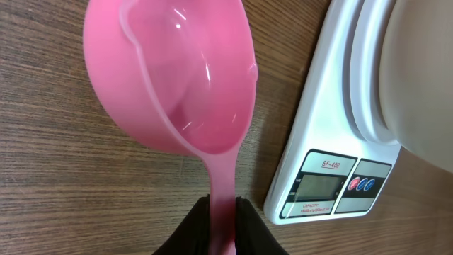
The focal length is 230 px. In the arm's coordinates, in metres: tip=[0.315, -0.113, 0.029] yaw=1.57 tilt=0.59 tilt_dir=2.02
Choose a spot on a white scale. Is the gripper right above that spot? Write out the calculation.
White scale: pixel (342, 149)
Where the gripper would land: (185, 172)
Error right in the picture ≈ 0.117 m
Error up in the picture ≈ 0.002 m
Picture right, in the arm's axes = (cos(yaw), sin(yaw)) = (cos(1.57), sin(1.57)) = (0.001, 1.000)
Picture up, in the arm's axes = (-sin(yaw), cos(yaw)) = (-1.000, 0.001)
Move = error right × picture right + error up × picture up = 0.117 × (0.001, 1.000) + 0.002 × (-1.000, 0.001) = (-0.002, 0.117) m
Goal = tip + move = (0.315, -0.113) + (-0.002, 0.117) = (0.313, 0.004) m
Distance to move = √((-0.002)² + 0.117²) = 0.117 m
Lined up (within 0.02 m)? 0.117 ≥ 0.02, so no
